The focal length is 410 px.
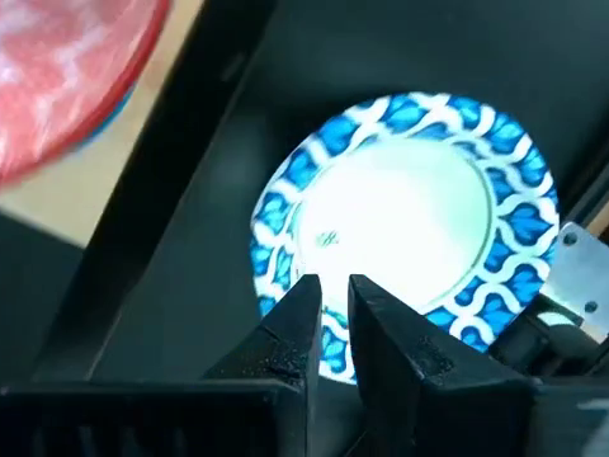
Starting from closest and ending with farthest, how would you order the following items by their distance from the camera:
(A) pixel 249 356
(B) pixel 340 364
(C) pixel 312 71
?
1. (A) pixel 249 356
2. (C) pixel 312 71
3. (B) pixel 340 364

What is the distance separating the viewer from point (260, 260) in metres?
0.225

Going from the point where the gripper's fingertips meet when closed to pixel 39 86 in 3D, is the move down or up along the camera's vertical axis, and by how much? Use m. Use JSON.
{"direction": "up", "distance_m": 0.045}

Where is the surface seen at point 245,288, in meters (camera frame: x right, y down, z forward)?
(-0.039, 0.040, 0.277)

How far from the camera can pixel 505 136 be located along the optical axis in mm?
229

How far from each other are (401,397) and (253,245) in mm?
166

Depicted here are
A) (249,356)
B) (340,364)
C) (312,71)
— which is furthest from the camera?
(340,364)

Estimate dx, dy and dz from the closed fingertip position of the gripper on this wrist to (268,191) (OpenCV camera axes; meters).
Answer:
(-0.030, -0.038, 0.110)

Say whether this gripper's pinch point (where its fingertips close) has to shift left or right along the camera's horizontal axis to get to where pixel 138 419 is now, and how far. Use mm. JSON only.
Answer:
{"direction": "left", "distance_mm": 25}

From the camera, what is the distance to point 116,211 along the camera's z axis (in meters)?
0.240

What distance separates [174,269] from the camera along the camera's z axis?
0.265m

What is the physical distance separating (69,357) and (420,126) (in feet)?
0.894

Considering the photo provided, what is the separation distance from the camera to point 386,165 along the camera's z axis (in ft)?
0.827

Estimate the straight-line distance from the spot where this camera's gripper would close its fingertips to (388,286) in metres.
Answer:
0.184

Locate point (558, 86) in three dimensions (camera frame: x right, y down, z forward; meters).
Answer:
(0.158, -0.088, 0.254)

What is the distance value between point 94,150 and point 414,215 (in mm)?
189

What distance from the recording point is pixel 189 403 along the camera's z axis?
3.5 centimetres

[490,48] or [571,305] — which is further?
[571,305]

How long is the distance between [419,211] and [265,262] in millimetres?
109

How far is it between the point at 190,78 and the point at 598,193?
0.270 meters

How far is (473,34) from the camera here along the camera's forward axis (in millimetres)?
238

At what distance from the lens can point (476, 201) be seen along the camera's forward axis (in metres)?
0.269

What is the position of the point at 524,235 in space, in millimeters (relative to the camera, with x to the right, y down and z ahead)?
(139, 4, 259)

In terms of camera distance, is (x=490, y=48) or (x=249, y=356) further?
(x=490, y=48)

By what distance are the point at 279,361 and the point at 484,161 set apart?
224 mm

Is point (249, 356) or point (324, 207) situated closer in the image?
point (249, 356)

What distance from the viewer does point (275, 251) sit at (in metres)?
0.227
